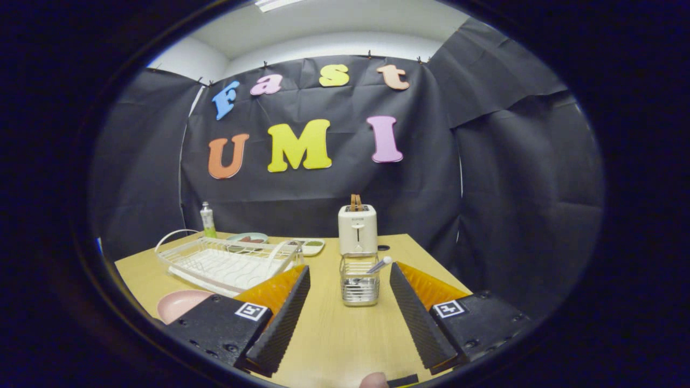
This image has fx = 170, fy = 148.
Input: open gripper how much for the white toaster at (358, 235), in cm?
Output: Probably around 11.6 cm.
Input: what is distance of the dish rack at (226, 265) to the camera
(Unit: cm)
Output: Maybe 36.6 cm.
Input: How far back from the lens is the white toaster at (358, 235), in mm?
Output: I'd estimate 517 mm.
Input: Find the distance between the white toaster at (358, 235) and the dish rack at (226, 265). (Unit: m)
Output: Around 0.419 m, point to point.
